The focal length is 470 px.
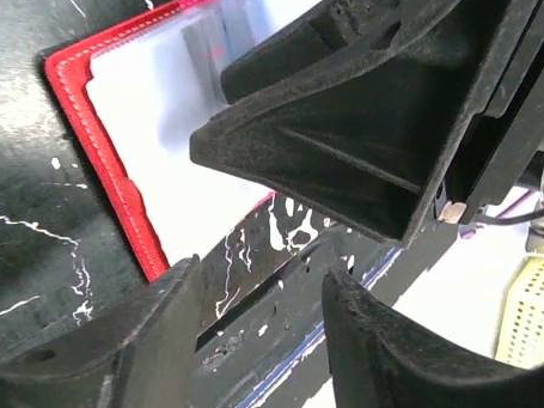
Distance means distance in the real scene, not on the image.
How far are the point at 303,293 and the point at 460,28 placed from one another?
0.709ft

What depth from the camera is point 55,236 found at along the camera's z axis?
0.546 feet

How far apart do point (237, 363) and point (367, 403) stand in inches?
8.21

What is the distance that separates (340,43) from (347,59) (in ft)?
0.177

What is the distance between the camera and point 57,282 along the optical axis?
17.2cm

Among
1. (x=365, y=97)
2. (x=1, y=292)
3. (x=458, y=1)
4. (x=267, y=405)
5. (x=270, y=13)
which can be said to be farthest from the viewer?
(x=267, y=405)

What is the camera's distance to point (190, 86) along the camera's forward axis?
18.4cm

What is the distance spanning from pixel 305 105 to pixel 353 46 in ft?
0.075

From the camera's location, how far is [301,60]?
180 mm

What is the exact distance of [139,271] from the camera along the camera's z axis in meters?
0.197

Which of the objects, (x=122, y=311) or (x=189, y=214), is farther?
(x=189, y=214)

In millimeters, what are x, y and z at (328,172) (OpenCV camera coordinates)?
(18, -10, 155)

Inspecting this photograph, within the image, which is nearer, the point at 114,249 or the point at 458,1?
the point at 458,1

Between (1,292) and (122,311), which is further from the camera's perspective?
(1,292)

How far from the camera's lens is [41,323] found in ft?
0.560

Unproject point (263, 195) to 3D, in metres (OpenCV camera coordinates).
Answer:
(-0.004, -0.004, 0.237)

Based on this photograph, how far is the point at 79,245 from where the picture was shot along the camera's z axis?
17.4 centimetres

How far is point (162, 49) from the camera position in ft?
0.565

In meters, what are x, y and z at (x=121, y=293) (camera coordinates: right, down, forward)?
(-0.063, 0.037, 0.194)

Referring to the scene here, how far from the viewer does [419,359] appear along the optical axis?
7.2cm

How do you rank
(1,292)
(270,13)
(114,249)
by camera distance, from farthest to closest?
1. (270,13)
2. (114,249)
3. (1,292)

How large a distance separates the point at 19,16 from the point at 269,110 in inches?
3.18

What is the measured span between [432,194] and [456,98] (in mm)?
28
